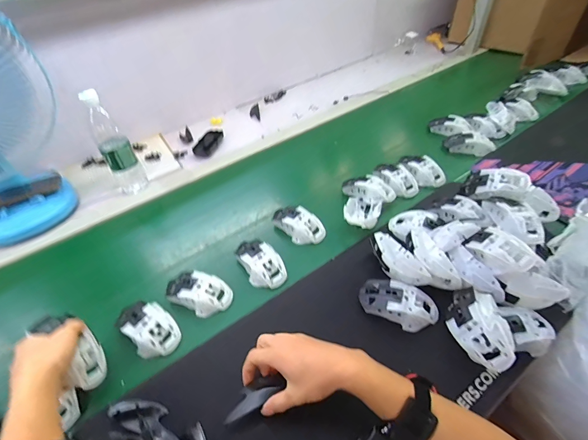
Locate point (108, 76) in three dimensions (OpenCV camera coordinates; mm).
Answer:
(-489, -377, 848)

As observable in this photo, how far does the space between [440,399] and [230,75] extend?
0.988 metres

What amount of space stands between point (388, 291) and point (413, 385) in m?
0.143

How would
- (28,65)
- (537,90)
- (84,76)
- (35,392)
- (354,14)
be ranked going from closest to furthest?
(35,392) < (28,65) < (84,76) < (537,90) < (354,14)

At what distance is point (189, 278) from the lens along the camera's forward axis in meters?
0.541

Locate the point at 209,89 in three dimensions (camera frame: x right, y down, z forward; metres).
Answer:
(-0.260, -0.404, 0.996)

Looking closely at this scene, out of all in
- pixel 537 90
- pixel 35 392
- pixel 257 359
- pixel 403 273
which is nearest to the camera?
pixel 35 392

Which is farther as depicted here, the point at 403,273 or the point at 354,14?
the point at 354,14

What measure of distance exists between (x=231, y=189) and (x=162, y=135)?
0.348 meters

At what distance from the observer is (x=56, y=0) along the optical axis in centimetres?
70.9

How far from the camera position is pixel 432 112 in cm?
142.7

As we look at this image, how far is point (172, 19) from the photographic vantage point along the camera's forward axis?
2.801ft

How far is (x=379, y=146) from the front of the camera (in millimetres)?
1846

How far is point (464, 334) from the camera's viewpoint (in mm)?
442

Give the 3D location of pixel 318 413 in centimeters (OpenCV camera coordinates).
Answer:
(3.4, 27.0, 44.9)

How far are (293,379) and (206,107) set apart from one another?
0.878 meters

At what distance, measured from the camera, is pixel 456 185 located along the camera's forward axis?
69.4cm

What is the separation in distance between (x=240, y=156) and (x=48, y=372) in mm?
627

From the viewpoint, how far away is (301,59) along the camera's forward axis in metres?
1.238

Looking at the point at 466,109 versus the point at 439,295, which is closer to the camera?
the point at 439,295

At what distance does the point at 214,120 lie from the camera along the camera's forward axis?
982mm

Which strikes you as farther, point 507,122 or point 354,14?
point 354,14

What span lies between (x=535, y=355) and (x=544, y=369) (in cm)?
8.9
